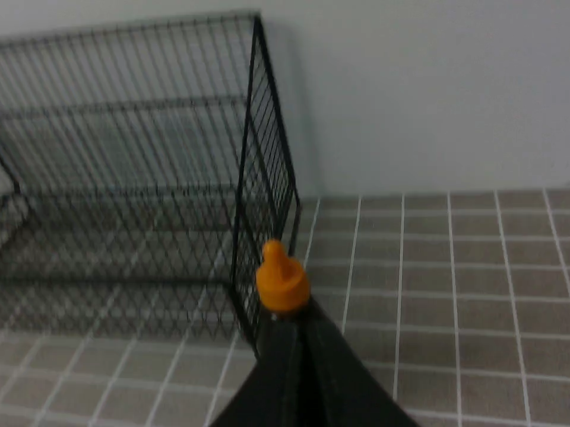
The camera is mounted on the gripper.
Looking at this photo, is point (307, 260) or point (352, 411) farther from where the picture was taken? point (307, 260)
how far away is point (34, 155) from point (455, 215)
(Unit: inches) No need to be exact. ~20 in
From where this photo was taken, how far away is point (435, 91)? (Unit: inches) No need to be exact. ~21 in
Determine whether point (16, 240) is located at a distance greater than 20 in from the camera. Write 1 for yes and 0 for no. 1
